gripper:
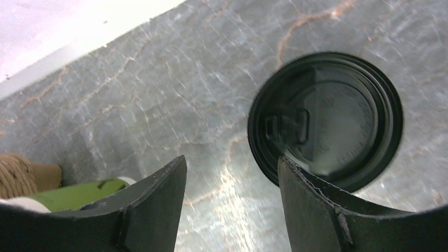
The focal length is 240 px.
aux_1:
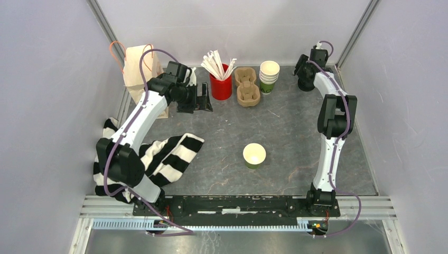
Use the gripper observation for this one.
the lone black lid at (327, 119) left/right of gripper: Right
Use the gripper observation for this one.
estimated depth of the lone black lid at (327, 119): 0.158 m
